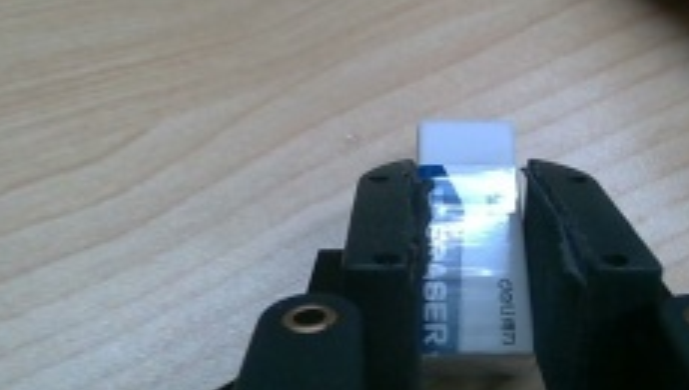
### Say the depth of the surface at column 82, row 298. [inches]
4.6 inches

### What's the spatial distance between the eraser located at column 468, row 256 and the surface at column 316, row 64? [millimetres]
65 millimetres

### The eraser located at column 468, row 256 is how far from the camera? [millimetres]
95 millimetres

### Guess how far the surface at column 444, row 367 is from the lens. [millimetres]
89 millimetres

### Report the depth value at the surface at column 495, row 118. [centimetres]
13.1 centimetres

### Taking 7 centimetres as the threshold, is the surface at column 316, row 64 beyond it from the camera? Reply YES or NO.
YES

